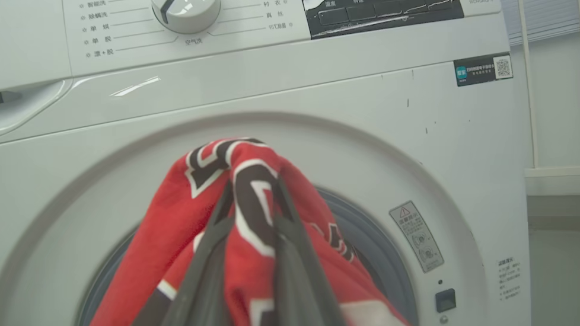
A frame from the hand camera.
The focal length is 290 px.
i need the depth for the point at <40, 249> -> I'd estimate 9.0in.
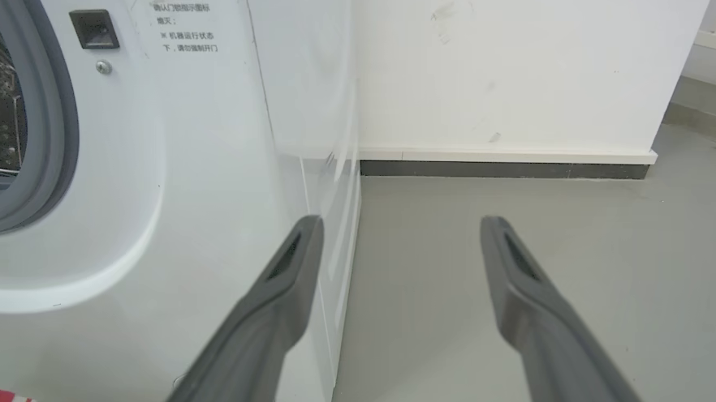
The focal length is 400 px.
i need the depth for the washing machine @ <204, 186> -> I'd estimate 11.5in.
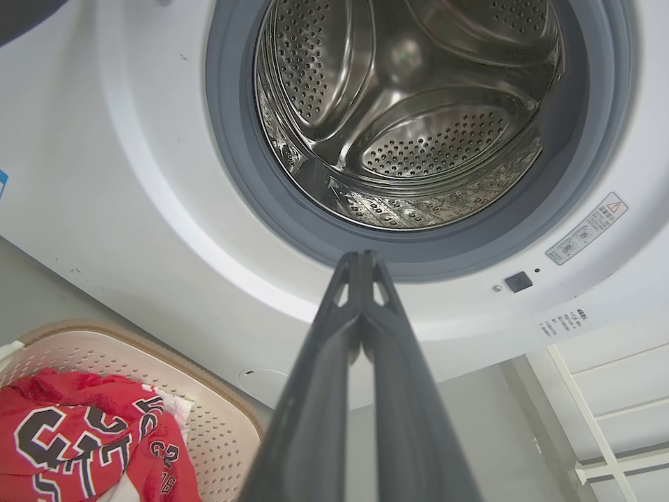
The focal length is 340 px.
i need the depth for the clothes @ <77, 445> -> I'd estimate 13.3in.
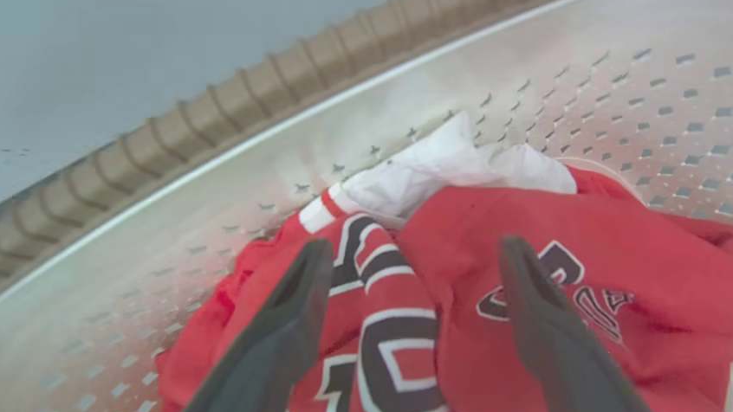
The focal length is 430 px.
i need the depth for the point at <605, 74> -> I'd estimate 5.3in.
